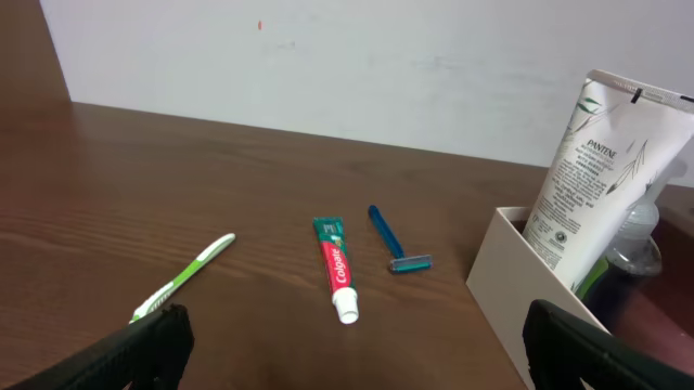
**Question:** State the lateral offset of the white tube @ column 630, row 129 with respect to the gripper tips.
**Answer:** Right by 168 millimetres

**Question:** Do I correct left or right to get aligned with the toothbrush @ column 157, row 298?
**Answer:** Left

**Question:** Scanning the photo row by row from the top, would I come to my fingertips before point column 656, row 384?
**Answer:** Yes

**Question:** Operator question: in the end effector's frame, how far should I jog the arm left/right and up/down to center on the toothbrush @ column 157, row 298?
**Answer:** Left by 159 millimetres and down by 131 millimetres

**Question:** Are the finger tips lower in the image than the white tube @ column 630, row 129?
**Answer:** Yes

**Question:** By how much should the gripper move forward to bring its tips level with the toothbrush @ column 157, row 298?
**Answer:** 151 millimetres

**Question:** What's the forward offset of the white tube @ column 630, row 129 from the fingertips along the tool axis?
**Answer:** 134 millimetres

